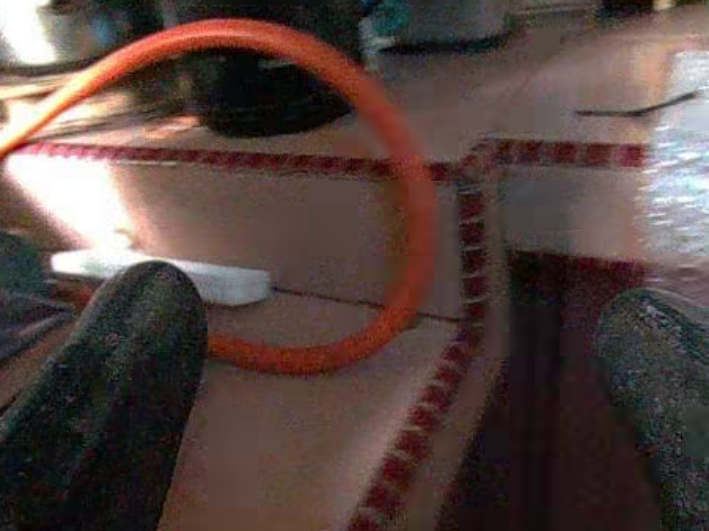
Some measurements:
Camera distance of the surface at (180, 311)? -> roughly 90 mm
How far away does the surface at (634, 187) sit from the point where this was shot? -> roughly 370 mm
farther from camera: the surface at (299, 183) or the surface at (63, 139)? -> the surface at (63, 139)
